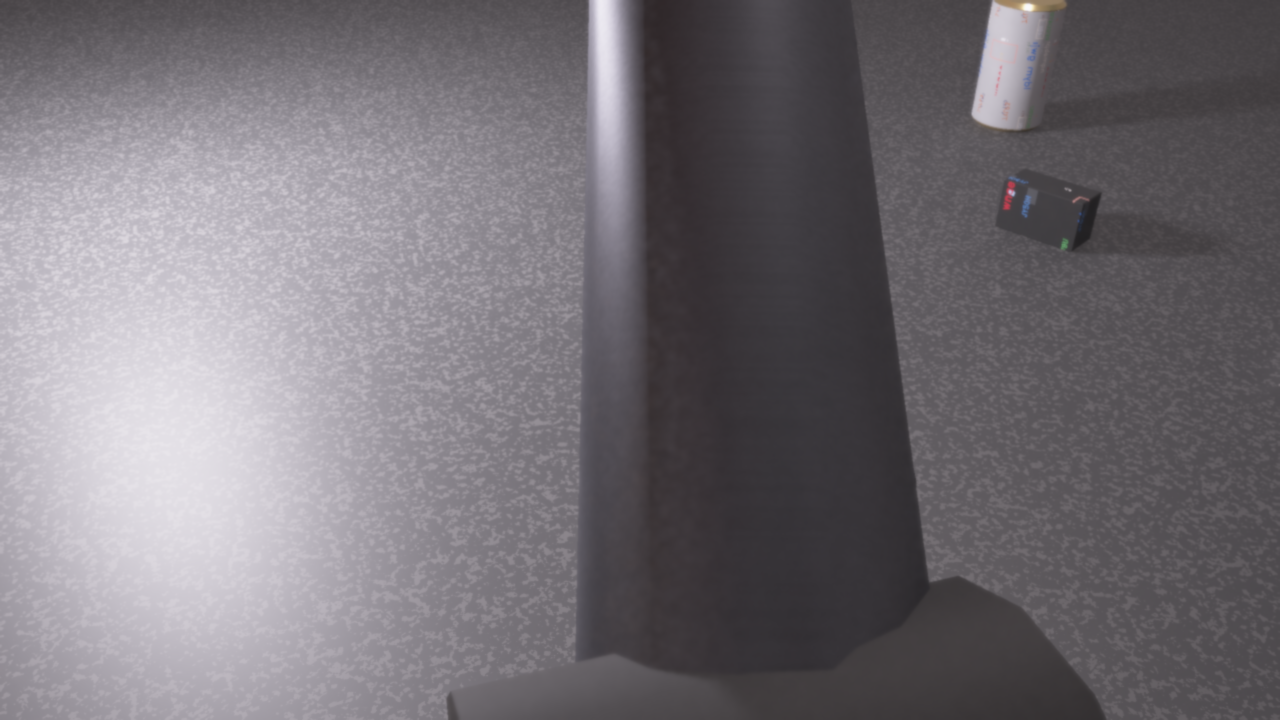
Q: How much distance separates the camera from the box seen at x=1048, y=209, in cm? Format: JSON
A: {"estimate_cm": 86.4}
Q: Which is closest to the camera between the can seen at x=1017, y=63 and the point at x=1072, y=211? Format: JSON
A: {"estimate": "point at x=1072, y=211"}
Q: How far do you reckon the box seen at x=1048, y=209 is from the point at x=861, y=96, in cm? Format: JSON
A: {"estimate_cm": 70.5}
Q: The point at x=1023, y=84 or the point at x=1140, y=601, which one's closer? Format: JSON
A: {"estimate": "point at x=1140, y=601"}
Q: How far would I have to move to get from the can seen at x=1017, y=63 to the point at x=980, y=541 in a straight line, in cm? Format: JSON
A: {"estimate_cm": 61.6}
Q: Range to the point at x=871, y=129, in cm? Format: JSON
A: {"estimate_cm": 108.1}
